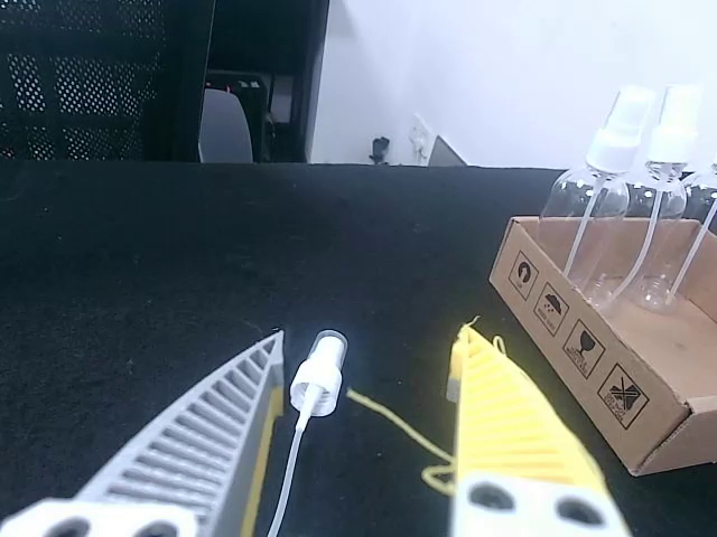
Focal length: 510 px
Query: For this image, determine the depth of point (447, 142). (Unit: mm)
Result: 1532 mm
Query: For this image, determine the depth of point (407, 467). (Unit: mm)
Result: 237 mm
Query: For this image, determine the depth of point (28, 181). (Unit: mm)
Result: 387 mm
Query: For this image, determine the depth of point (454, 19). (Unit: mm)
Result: 1492 mm
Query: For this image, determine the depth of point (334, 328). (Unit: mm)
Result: 305 mm
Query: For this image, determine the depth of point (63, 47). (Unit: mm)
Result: 505 mm
